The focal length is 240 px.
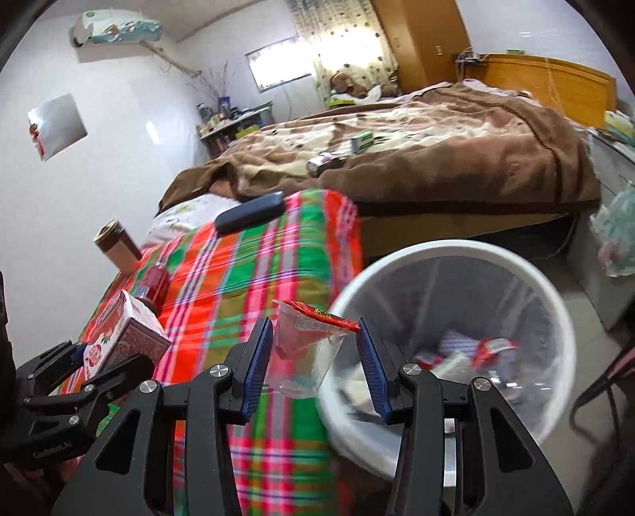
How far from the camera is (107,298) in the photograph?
0.450 m

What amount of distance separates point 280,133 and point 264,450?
157.7 centimetres

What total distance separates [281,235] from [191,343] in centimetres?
20.2

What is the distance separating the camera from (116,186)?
1162mm

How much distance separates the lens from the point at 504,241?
2.501 ft

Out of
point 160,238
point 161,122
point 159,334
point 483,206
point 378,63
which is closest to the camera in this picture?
point 159,334

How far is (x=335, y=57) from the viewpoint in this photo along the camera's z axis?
1825mm

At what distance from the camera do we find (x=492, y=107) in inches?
27.66

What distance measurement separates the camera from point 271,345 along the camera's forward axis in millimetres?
110

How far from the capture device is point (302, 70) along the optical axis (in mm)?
1983

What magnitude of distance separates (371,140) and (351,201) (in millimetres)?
354

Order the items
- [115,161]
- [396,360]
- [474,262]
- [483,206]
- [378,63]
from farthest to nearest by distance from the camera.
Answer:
[378,63] → [115,161] → [483,206] → [474,262] → [396,360]

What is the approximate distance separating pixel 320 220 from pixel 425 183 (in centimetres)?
31.9

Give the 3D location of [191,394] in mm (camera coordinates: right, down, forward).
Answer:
(-38, 41, 63)

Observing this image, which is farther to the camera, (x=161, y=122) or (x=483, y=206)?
(x=161, y=122)

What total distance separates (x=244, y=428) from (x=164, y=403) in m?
0.141

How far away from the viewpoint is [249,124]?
213.2 centimetres

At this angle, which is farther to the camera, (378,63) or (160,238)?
(378,63)

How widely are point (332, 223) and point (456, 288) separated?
0.799 ft

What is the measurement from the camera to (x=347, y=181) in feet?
1.931

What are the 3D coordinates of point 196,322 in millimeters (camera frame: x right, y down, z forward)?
(-147, 75, 284)

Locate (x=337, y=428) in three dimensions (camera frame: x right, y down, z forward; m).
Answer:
(0.019, 0.118, 0.148)

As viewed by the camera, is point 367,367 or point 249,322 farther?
point 249,322
